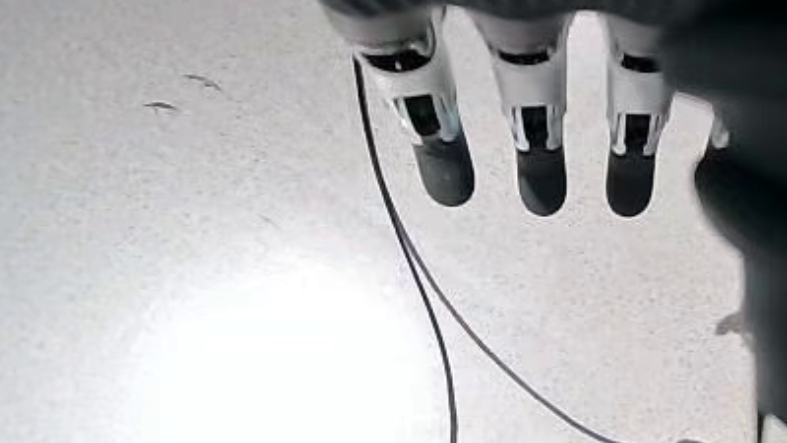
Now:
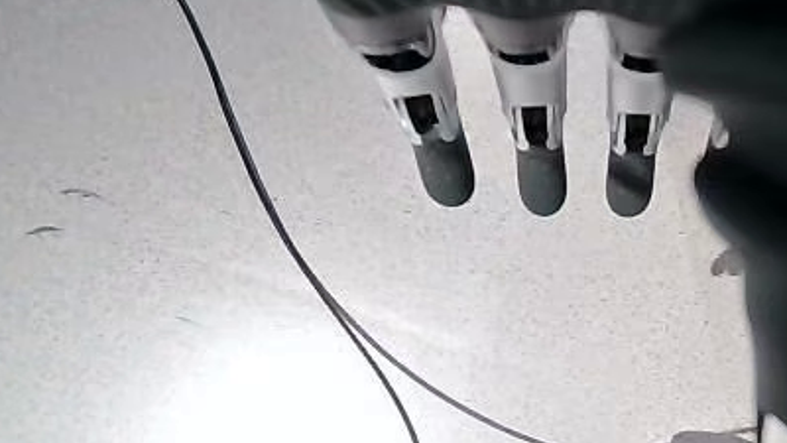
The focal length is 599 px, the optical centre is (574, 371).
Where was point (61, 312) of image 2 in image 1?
[157, 184]
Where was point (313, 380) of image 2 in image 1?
[369, 306]
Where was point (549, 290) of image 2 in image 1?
[606, 279]
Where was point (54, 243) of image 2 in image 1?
[167, 120]
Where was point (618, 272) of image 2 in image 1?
[674, 279]
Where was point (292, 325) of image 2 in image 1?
[362, 250]
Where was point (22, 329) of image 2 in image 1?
[116, 191]
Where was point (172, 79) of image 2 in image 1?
[313, 0]
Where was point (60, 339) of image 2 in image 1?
[148, 208]
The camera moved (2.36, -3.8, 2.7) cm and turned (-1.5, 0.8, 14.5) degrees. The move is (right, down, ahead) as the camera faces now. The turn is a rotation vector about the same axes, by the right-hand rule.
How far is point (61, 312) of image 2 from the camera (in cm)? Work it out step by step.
In image 1: (157, 184)
Lens distortion: too large to triangulate
Depth ≈ 62.0 cm
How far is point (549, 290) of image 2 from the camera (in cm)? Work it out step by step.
In image 1: (606, 279)
Lens distortion: small
With the camera's turn undone = (606, 279) rotated by (1.5, -0.8, -14.5) degrees = (572, 259)
Shift in y = 259 - 290 = -31 px
Pixels from centre = 259 - 371 = -112 px
Depth = (focal length × move down - pixels from centre × move ahead) / shift = (599 × (-3.8) - (-112) × 2.7) / (-31) = (-2276.2 - (-302.4)) / (-31) = -1973.8 / (-31) = 63.7 cm
